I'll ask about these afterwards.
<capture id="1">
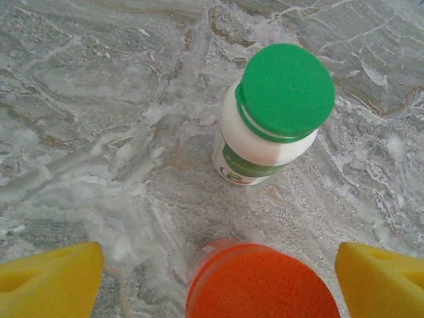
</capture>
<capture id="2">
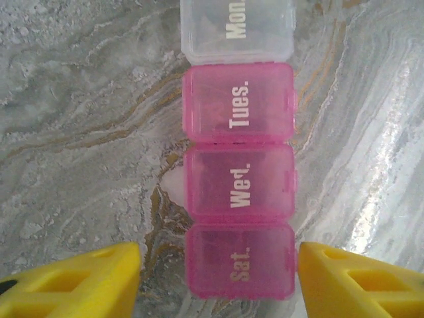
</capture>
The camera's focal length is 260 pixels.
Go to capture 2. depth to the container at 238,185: 0.092 metres.
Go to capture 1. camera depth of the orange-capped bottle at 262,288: 0.082 metres.
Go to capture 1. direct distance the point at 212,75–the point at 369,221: 0.176 metres.
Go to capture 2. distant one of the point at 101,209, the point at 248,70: The point at 101,209.
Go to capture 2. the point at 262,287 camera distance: 0.090 metres.
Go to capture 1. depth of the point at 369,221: 0.205 metres.
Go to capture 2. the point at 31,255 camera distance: 0.121 metres.
